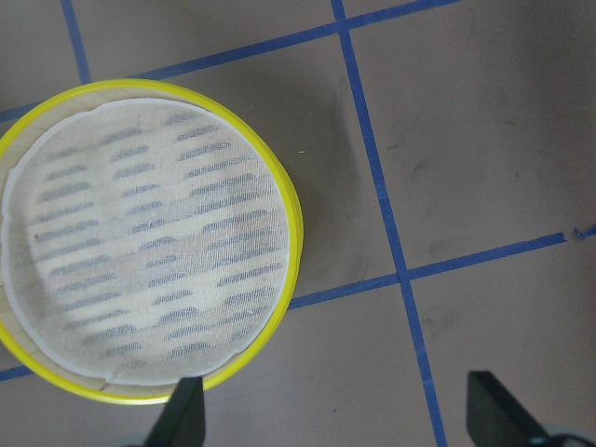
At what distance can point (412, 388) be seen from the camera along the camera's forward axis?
0.407 meters

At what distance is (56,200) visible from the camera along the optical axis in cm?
31.3

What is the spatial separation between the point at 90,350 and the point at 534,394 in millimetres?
391

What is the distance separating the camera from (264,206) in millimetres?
309

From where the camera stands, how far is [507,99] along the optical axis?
1.295 ft

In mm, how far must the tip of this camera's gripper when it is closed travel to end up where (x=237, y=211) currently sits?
177

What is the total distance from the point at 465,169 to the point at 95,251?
0.321 meters

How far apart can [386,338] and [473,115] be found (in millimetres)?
222

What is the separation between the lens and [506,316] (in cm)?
40.3

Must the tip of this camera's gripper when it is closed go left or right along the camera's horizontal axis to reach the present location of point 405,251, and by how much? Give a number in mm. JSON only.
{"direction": "right", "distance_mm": 84}

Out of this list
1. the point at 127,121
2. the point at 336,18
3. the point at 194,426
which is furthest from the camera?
the point at 336,18

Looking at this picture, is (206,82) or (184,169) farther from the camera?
(206,82)

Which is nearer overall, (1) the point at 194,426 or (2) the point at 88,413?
(1) the point at 194,426

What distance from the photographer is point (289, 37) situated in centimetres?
39.4

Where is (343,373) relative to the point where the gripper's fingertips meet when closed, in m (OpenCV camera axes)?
(0.027, 0.085, 0.247)

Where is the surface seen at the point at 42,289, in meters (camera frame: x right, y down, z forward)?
(-0.191, 0.050, 0.313)

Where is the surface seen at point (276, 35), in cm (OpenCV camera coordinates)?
(-2.5, -16.9, 39.4)

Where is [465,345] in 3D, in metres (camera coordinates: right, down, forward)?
(0.152, 0.118, 0.404)

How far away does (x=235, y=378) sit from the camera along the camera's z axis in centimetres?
40.8

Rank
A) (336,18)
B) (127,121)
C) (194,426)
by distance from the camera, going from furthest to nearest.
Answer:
(336,18)
(127,121)
(194,426)

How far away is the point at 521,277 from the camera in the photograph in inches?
15.80

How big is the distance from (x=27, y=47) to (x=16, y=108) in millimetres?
58

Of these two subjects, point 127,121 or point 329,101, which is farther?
point 329,101

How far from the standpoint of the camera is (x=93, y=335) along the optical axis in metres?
0.317

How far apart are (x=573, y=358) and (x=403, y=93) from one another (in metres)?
0.295

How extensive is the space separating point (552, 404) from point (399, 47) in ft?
1.198

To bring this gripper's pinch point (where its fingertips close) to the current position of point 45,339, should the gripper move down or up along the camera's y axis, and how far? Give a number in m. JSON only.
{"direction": "down", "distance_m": 0.025}
